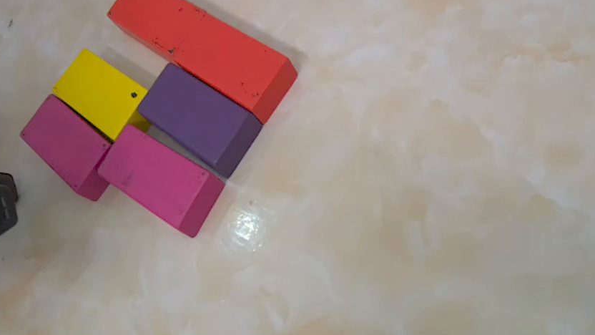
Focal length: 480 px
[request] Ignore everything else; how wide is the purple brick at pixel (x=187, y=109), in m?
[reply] Approximately 0.030 m
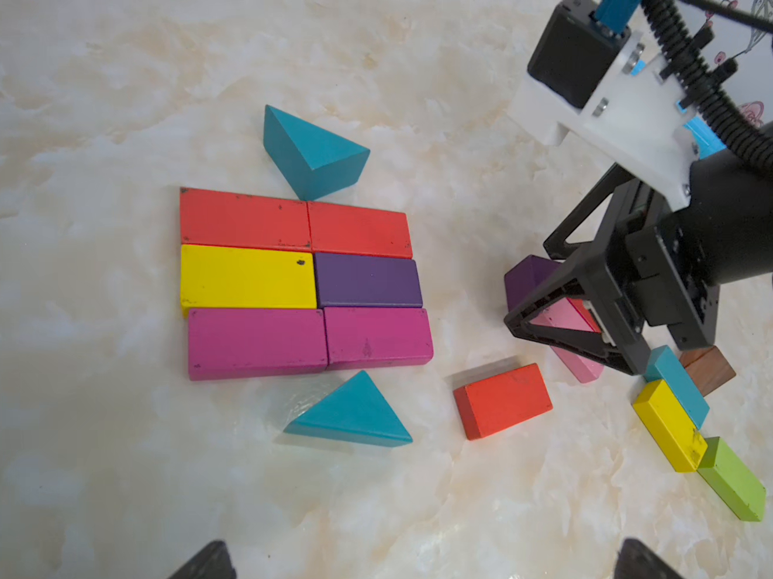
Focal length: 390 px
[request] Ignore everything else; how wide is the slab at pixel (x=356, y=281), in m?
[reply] Approximately 0.028 m
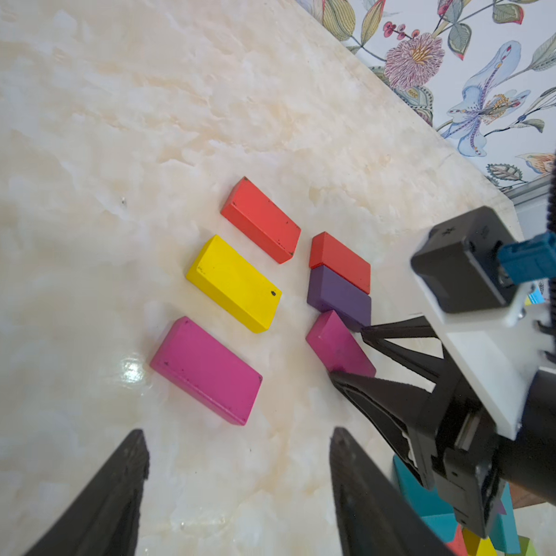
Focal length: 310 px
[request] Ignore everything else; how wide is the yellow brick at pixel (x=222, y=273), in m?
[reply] Approximately 0.032 m
